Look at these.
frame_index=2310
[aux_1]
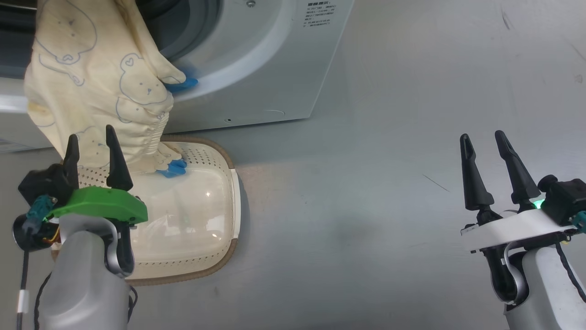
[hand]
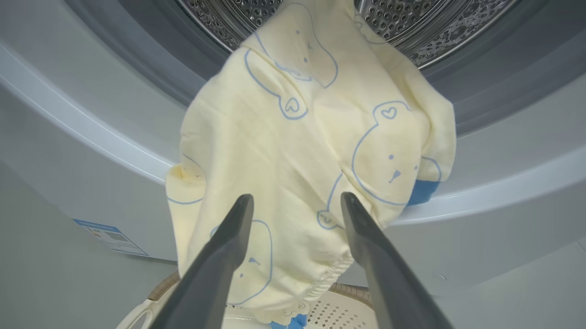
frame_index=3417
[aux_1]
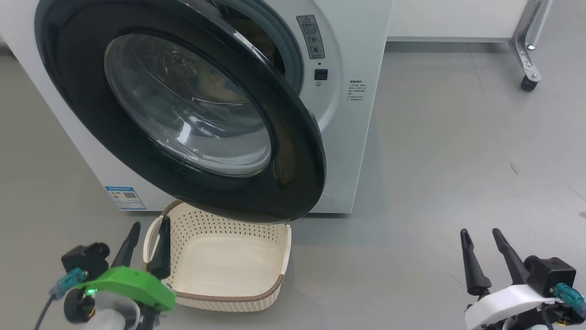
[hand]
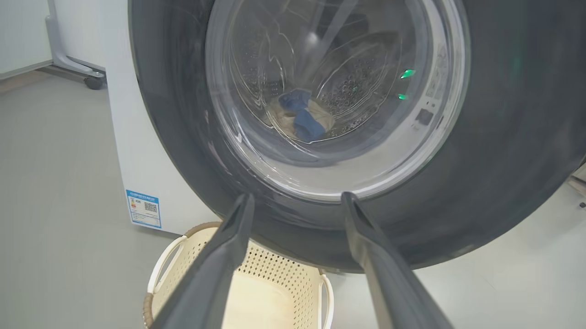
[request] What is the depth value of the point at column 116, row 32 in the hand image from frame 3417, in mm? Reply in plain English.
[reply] The point at column 116, row 32 in the hand image from frame 3417 sits 246 millimetres from the camera.
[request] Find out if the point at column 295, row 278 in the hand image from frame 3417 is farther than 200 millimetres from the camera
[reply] yes
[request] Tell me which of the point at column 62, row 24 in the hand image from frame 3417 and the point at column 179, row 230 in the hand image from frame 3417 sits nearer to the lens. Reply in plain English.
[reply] Looking at the point at column 62, row 24 in the hand image from frame 3417 and the point at column 179, row 230 in the hand image from frame 3417, the camera sits closer to the point at column 179, row 230 in the hand image from frame 3417.
